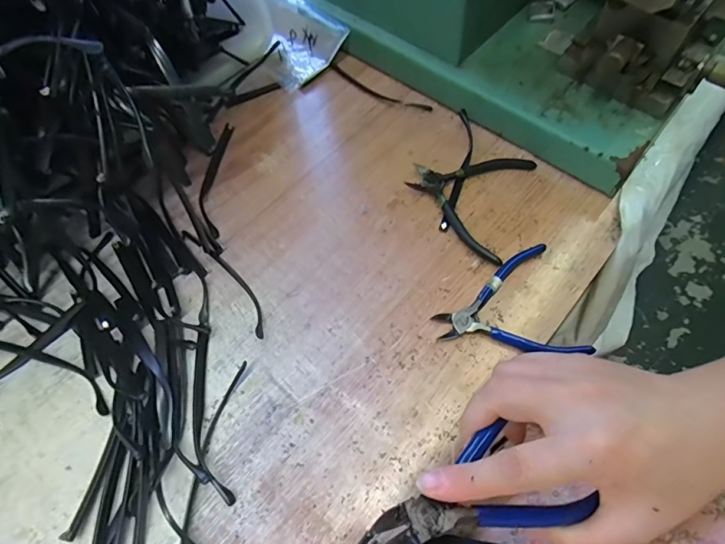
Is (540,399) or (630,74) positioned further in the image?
(630,74)

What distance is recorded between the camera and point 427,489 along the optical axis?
0.625ft

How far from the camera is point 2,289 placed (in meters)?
0.391

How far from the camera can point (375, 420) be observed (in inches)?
13.08

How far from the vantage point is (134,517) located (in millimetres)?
313

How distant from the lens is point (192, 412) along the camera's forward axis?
0.343 m

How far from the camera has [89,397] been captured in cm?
35.7

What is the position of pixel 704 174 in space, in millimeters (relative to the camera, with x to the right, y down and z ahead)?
(1076, -308, 1295)

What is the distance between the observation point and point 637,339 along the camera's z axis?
1067 millimetres

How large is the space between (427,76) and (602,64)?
0.557ft

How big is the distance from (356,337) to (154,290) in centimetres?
17.8

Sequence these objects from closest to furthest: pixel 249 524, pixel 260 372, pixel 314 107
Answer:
pixel 249 524, pixel 260 372, pixel 314 107

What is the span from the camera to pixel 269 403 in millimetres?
345

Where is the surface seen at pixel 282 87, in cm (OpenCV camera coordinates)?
(-8.9, -21.0, 51.0)

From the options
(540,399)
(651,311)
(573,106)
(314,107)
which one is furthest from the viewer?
(651,311)

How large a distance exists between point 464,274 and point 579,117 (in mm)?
190

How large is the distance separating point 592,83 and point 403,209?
223 millimetres

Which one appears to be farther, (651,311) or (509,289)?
(651,311)

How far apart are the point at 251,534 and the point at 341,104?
16.21 inches

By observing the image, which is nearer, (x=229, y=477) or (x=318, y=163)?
(x=229, y=477)

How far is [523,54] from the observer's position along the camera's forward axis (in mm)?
452

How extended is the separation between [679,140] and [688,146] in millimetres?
13

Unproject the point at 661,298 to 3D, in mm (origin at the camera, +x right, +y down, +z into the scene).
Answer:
(822, 72, 1140)
